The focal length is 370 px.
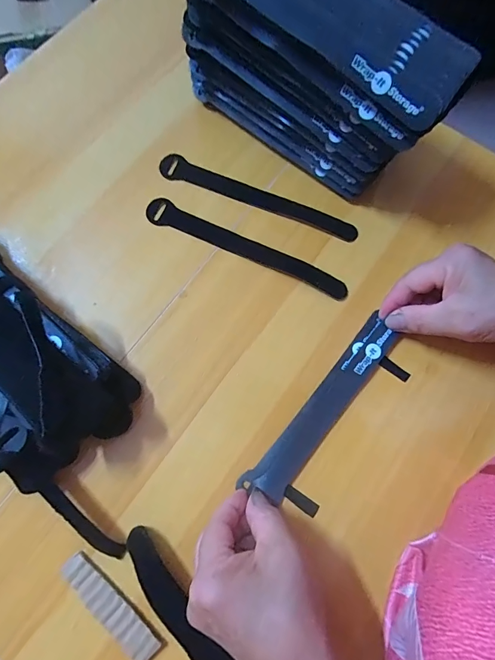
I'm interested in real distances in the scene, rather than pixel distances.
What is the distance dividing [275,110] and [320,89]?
2.13 inches

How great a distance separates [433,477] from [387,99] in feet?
0.931

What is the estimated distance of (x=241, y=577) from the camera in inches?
8.41

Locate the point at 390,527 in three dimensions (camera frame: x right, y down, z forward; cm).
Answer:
(11.0, 15.2, 28.4)

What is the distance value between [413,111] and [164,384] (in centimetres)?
27.3

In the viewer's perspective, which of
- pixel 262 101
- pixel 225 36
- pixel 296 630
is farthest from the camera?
pixel 262 101

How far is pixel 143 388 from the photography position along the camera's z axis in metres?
0.304

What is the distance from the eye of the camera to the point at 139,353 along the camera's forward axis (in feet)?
1.021

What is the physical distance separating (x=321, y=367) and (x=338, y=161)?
181mm

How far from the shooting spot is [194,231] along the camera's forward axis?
1.127 ft

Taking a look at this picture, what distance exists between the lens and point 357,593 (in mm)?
274

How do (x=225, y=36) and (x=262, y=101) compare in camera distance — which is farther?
(x=262, y=101)

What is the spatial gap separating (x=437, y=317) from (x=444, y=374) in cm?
6.7

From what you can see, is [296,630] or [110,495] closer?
[296,630]

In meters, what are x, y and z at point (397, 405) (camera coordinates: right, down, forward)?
(0.125, 0.063, 0.308)

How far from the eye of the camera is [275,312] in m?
0.326

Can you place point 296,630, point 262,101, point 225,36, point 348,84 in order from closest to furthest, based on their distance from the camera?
point 296,630 → point 348,84 → point 225,36 → point 262,101

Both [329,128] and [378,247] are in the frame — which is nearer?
[329,128]

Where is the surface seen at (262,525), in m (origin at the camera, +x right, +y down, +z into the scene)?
(0.010, 0.131, 0.246)

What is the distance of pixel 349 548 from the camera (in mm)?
278

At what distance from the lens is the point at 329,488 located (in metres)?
0.289

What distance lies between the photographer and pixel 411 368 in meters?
0.314

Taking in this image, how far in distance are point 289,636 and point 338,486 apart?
112 mm
